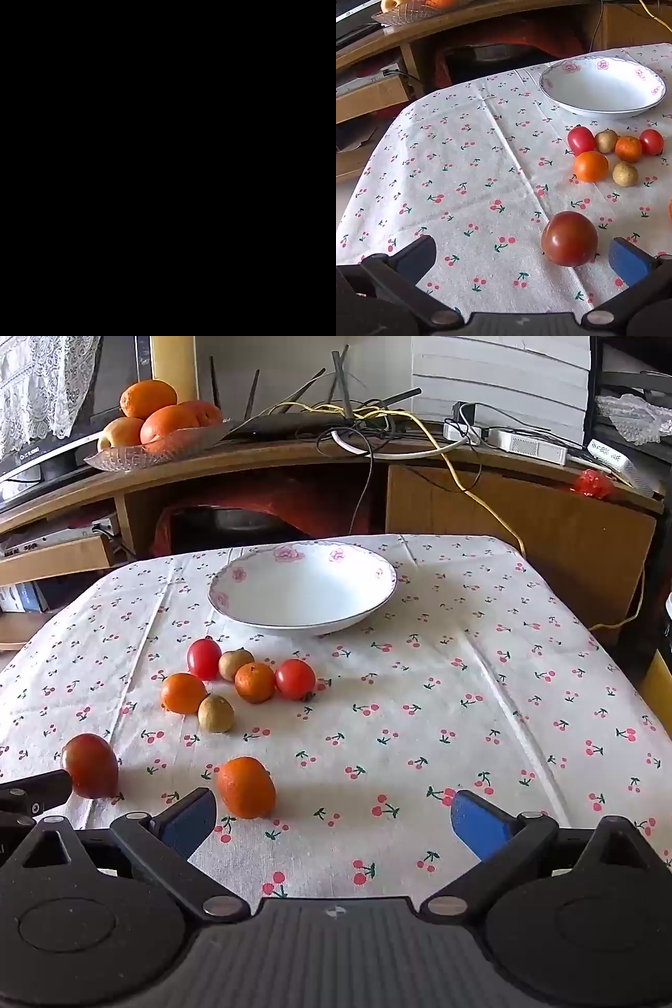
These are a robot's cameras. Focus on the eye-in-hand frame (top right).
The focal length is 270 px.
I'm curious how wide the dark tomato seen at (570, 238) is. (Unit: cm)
4.2 centimeters
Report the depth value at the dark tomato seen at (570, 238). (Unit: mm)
177 millimeters
